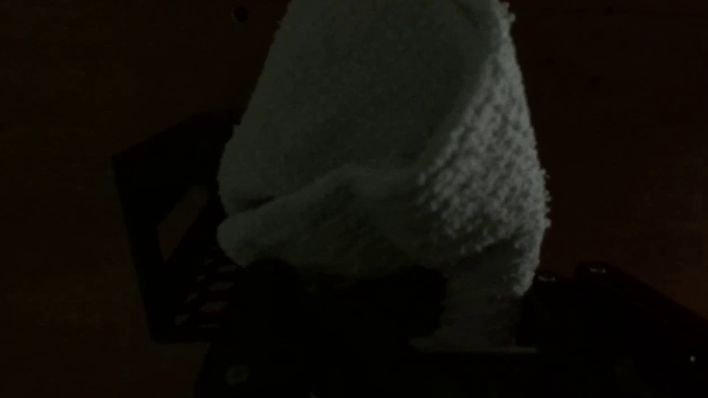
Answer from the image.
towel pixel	column 388, row 144
